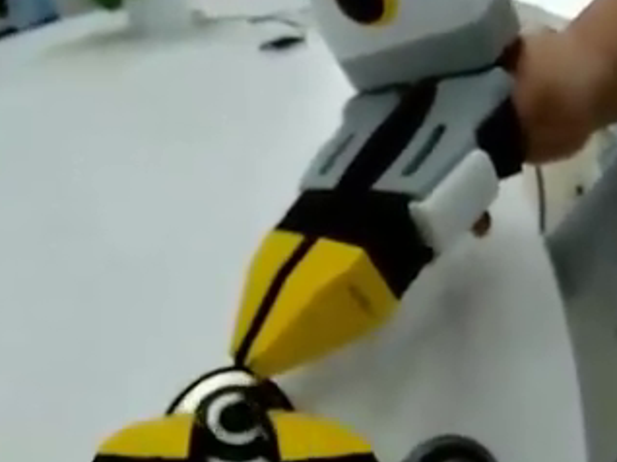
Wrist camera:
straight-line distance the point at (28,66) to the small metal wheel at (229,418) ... 0.707 meters.
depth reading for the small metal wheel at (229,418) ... 0.127 meters.
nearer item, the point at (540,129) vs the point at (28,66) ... The point at (540,129).
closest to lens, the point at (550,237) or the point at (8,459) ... The point at (8,459).
